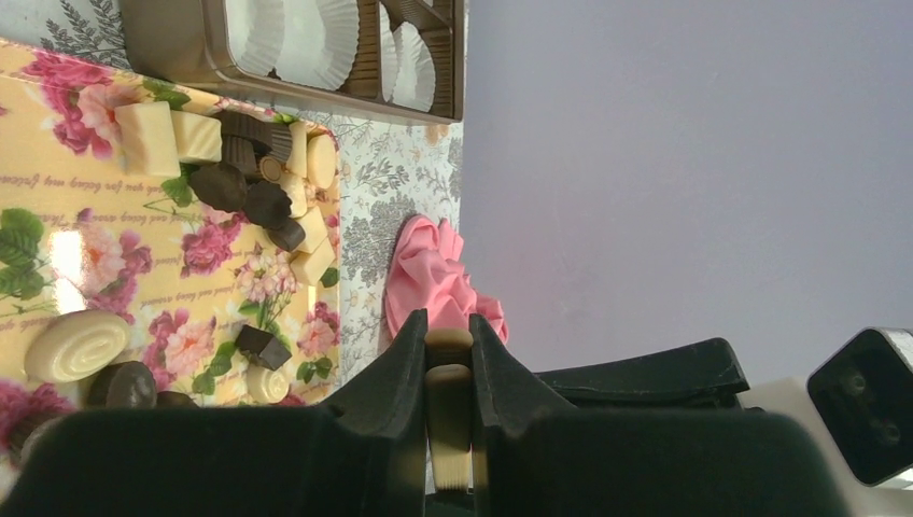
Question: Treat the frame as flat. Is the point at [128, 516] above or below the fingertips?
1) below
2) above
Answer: 1

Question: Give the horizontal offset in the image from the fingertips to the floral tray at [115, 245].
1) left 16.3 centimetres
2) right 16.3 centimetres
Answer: 1

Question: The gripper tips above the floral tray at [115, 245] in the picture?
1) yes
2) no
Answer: 2

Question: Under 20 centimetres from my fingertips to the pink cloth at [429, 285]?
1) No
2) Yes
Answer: 1

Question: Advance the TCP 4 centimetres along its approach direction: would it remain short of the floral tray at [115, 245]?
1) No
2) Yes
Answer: 2

